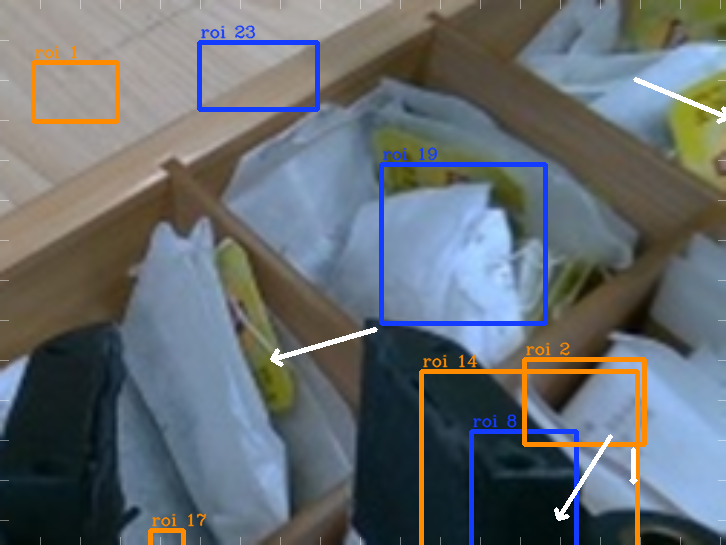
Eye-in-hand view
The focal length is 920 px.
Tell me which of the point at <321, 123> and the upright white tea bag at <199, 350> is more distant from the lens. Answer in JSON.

{"result": "point at <321, 123>"}

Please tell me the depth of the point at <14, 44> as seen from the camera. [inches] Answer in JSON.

{"result_in": 12.0}

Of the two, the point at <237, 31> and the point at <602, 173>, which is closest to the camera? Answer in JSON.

{"result": "point at <602, 173>"}

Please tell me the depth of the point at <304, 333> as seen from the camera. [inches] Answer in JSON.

{"result_in": 6.2}

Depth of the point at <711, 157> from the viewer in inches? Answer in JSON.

{"result_in": 8.5}

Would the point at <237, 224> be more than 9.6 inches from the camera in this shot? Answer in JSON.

{"result": false}

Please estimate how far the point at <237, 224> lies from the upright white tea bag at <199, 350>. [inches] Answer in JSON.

{"result_in": 1.1}

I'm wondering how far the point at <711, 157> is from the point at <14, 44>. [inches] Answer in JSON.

{"result_in": 8.6}

